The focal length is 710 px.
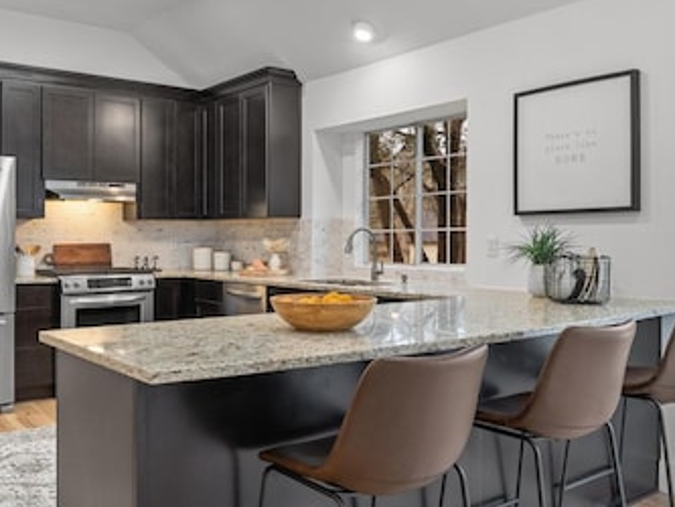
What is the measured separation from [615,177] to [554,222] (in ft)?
1.33

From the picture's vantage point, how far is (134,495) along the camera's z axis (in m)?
1.67

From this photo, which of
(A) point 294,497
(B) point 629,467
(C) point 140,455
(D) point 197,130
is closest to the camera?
(C) point 140,455

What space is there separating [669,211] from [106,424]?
271 cm

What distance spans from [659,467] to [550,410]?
1.64m

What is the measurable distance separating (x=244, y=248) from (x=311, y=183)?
3.40 ft

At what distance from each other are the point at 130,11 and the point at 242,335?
4011 mm

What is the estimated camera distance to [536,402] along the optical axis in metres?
2.16

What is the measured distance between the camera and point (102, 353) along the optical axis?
1.72 metres

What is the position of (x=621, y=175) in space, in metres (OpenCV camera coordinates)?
(1.36, -0.38, 3.53)

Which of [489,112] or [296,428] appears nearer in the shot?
[296,428]

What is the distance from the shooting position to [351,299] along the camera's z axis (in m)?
2.23

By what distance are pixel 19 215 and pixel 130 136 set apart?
110 centimetres

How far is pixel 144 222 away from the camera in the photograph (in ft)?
20.2

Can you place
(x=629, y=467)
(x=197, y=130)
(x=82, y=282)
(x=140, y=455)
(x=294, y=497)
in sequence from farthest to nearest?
(x=197, y=130), (x=82, y=282), (x=629, y=467), (x=294, y=497), (x=140, y=455)

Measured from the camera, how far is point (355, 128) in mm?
5311

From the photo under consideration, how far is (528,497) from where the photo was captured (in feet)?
9.08

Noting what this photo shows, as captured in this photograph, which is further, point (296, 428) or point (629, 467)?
point (629, 467)

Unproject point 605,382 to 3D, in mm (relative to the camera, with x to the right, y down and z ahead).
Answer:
(827, 401, 2264)

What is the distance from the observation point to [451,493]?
2455 mm

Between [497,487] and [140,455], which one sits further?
[497,487]

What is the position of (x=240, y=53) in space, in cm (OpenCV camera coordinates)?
(-76, -154, 544)

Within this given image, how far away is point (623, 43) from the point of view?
352 cm
